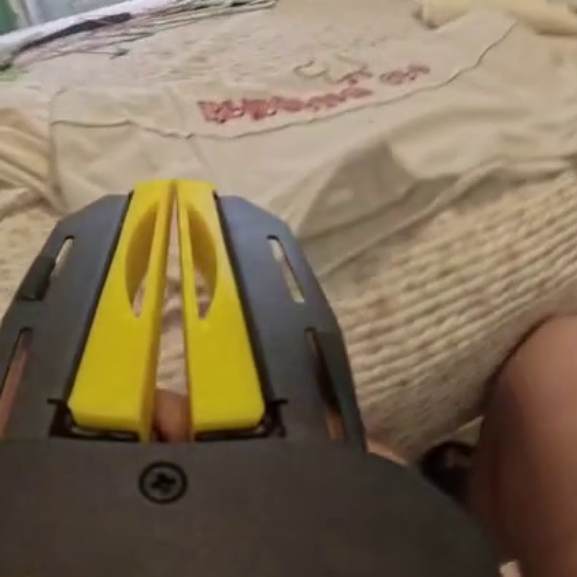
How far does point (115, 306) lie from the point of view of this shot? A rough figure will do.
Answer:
3 inches.
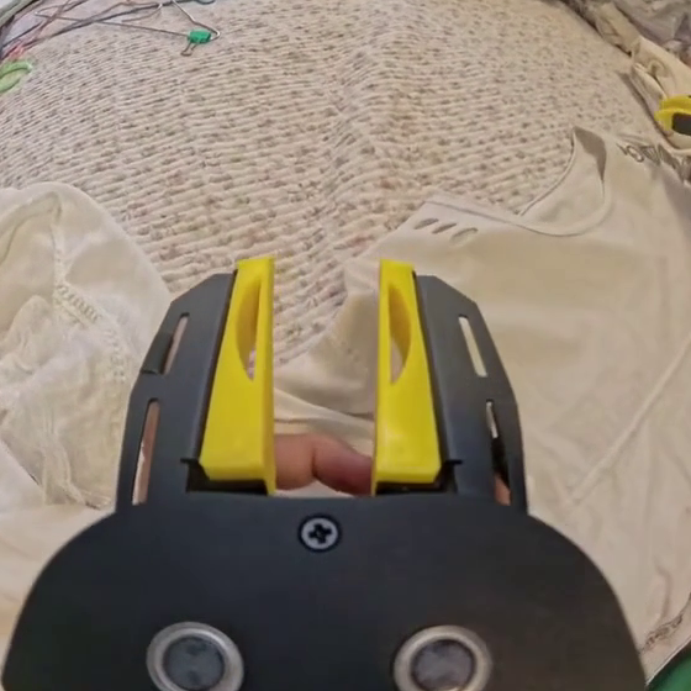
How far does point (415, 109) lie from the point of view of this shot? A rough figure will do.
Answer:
11 inches.
